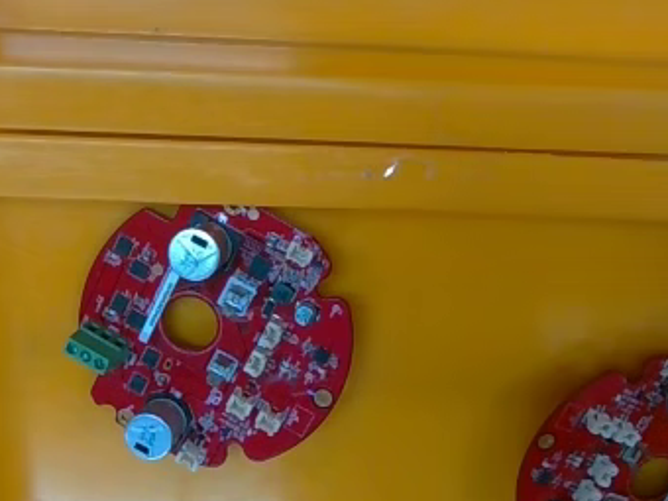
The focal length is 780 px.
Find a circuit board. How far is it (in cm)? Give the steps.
Position in the image: (274, 360)
Opposite edges: (98, 255), (333, 405)
Size in pixels = √((333 - 98)² + (405 - 255)²) = 279 px
Physical size ≈ 9.1 cm
Distance = focal length · physical size / size in pixels = 780 · 9.1 / 279 = 25.4 cm
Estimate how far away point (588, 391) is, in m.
0.263
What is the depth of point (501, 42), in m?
0.238
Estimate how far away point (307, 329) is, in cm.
25.1
